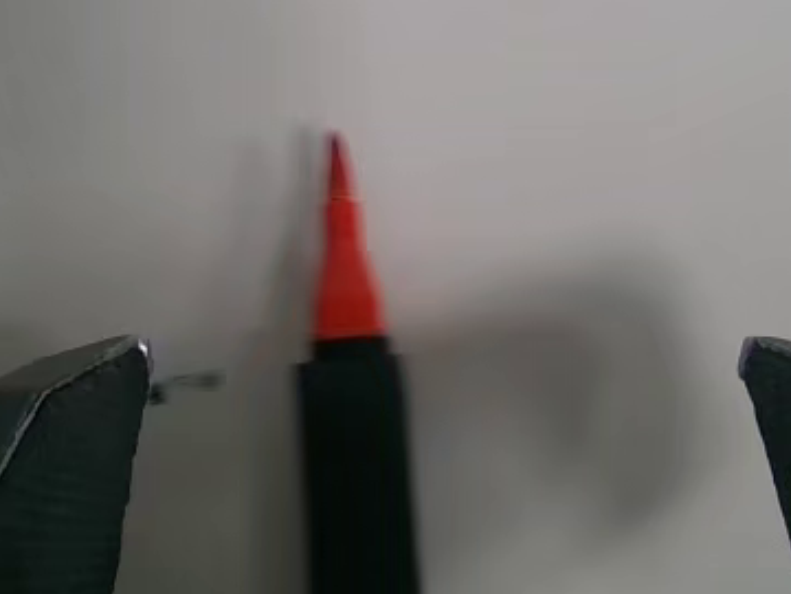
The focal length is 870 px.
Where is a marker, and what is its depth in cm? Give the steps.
Position in the image: (363, 526)
Edge pixels: (303, 480), (409, 471)
Apparent span = sqrt((409 - 303)**2 + (480 - 471)**2) = 106 px
Physical span ~ 1.3 cm
Depth = focal length * physical span / apparent span = 870 * 1.3 / 106 = 10.7 cm
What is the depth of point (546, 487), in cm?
11.0
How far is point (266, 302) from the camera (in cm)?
11.5
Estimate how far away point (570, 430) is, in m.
0.111
